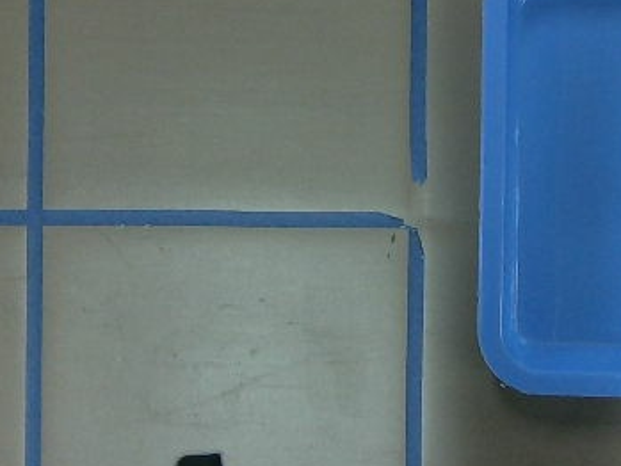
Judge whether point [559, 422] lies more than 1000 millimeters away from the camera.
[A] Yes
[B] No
B
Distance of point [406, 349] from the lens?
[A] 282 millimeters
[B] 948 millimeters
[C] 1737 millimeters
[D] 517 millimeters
D
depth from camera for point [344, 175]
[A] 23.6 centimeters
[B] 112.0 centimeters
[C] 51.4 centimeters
C
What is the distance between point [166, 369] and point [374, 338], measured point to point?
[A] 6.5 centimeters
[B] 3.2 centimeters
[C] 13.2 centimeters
C
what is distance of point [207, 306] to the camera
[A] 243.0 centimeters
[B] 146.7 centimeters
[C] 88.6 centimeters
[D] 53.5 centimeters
D
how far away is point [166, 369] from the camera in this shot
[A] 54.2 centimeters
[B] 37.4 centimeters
A
